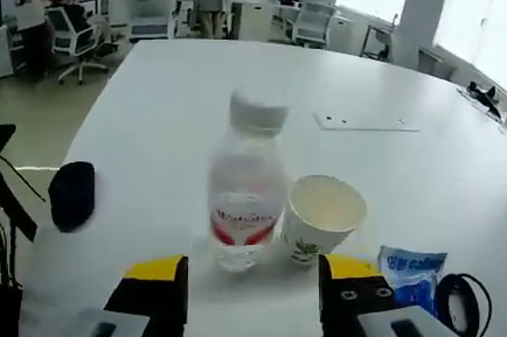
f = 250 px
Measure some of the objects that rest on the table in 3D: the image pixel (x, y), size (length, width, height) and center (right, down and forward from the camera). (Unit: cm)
clear plastic bottle: [248, 180]; [4.8, 2.1, 17.4]; [-0.7, 3.6, 17.4] cm
black computer mouse: [71, 189]; [8.1, 6.1, 3.3]; [-21.6, 3.7, 23.7] cm

